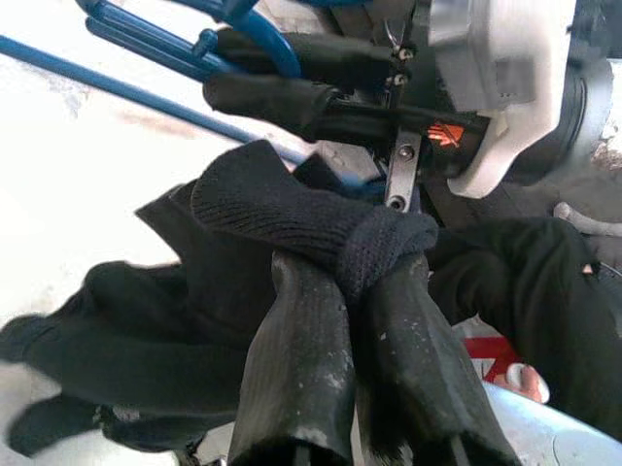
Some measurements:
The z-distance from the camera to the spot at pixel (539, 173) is 6.1 inches.
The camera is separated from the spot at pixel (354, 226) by 2.9 inches.
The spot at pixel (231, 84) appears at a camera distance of 6.2 inches.
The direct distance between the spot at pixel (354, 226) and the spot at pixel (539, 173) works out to 4.7 inches.
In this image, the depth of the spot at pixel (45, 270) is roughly 25.5 inches.
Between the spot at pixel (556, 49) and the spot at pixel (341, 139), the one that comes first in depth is the spot at pixel (556, 49).
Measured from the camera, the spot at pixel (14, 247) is 24.8 inches away.
